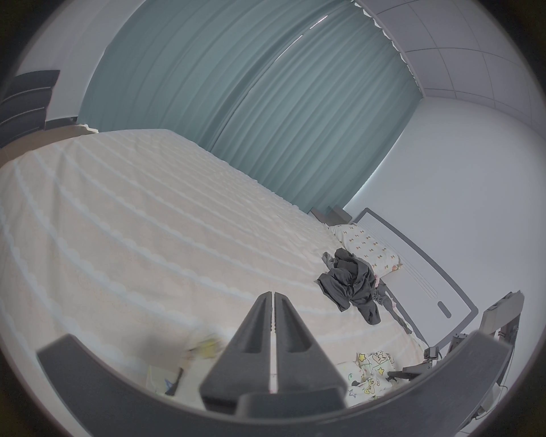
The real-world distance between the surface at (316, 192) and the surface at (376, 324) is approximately 140.3 centimetres.
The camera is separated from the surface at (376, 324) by 42.8 centimetres.
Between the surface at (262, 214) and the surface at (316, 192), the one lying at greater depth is the surface at (316, 192).
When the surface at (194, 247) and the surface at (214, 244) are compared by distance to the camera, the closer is the surface at (194, 247).
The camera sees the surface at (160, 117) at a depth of 92.7 centimetres.
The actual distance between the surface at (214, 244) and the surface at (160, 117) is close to 139.4 centimetres.
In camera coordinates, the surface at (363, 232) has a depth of 136.1 centimetres.
